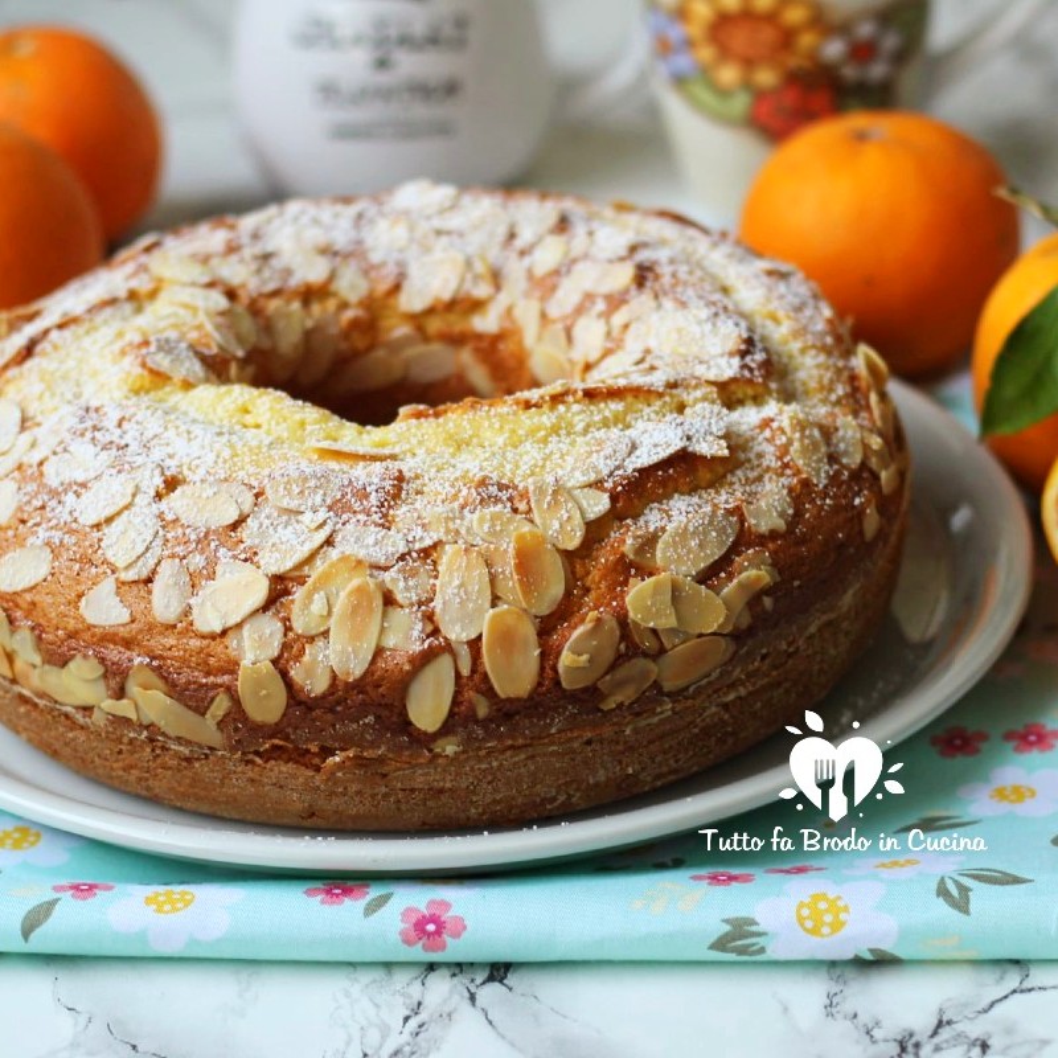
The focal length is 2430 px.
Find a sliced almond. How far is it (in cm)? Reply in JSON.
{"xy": [356, 627], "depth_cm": 48.7}
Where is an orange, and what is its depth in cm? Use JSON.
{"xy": [889, 228], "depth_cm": 67.8}
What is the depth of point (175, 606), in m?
0.495
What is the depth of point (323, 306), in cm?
60.2
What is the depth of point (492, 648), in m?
0.486
